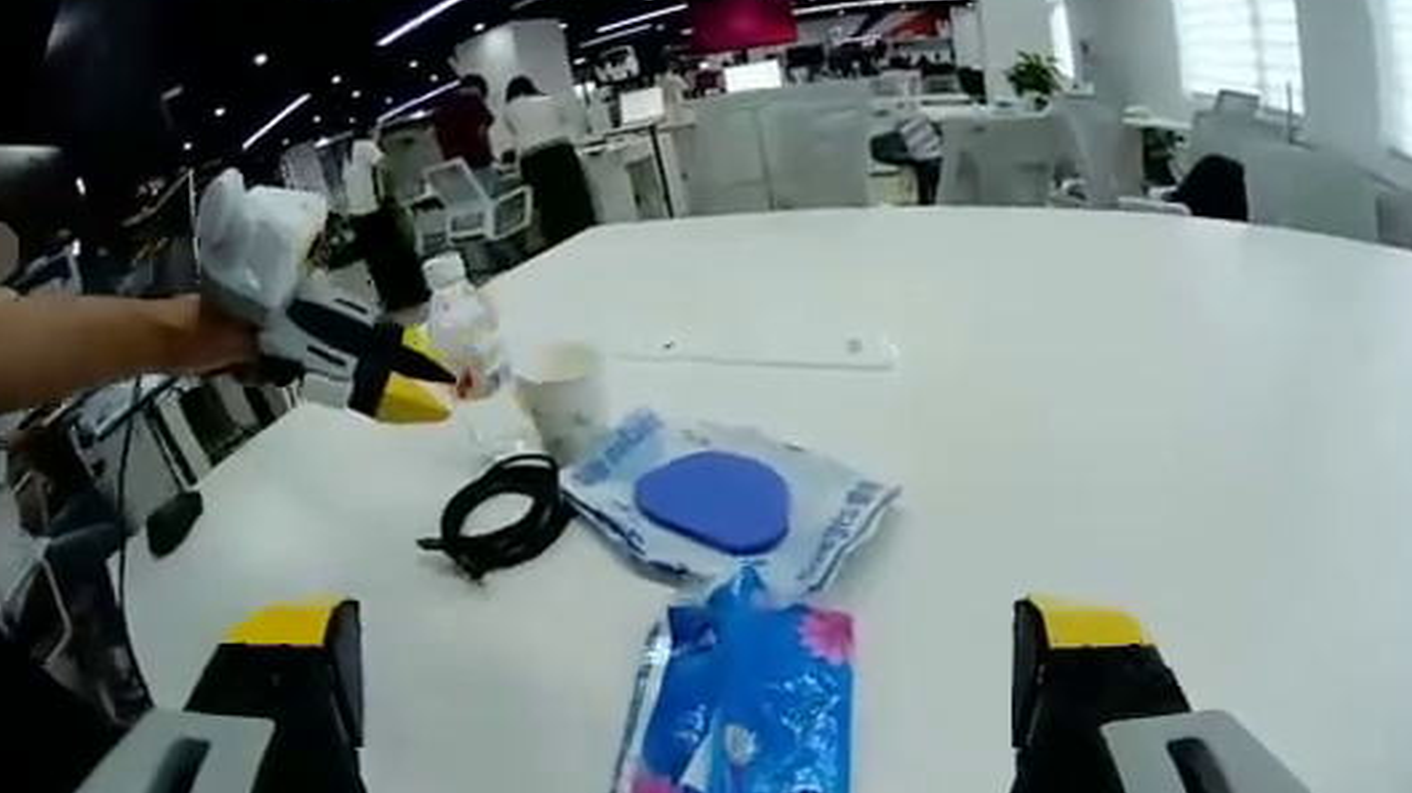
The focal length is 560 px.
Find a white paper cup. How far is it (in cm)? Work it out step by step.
Position in the image: (559, 385)
Opposite edges: (524, 408), (604, 400)
Apparent size = sqrt((604 - 524)**2 + (408 - 400)**2) = 80 px
Real size ~ 6.1 cm
Depth = focal length * real size / apparent size = 560 * 6.1 / 80 = 42.7 cm
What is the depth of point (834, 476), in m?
0.354
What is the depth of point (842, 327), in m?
0.581
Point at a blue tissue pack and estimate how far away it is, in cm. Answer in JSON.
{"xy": [738, 743], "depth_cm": 18.9}
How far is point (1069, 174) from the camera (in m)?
1.391
